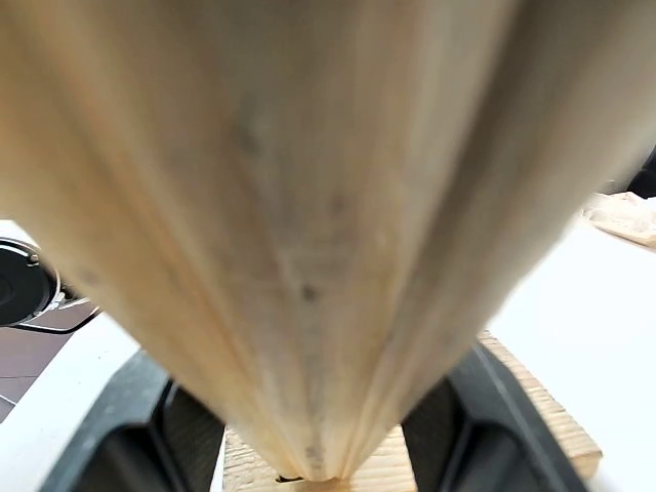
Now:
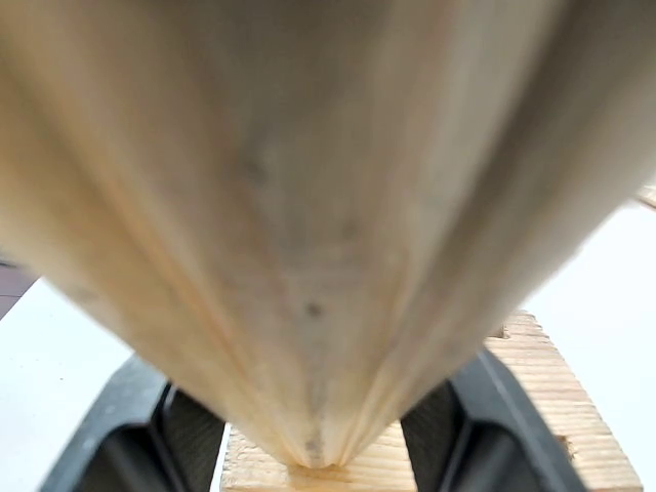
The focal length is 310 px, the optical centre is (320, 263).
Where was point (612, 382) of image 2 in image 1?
[640, 415]
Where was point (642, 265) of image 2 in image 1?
[637, 304]
